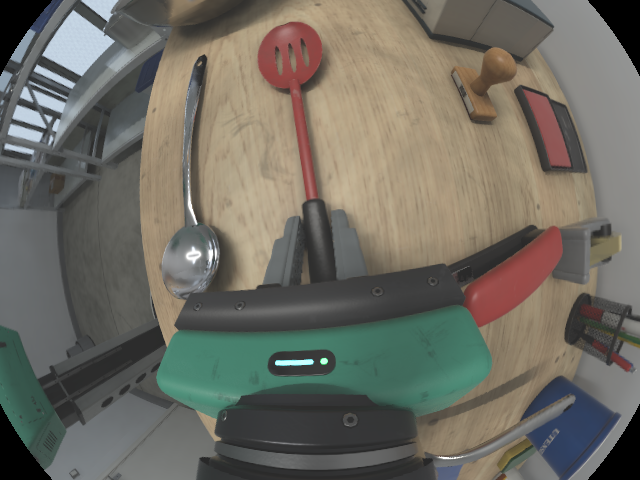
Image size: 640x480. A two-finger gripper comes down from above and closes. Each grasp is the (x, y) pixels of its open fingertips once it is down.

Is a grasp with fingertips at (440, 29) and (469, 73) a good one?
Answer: No

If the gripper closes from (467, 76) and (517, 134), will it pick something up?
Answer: No

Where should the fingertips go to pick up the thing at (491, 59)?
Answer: [[463, 55], [515, 91]]

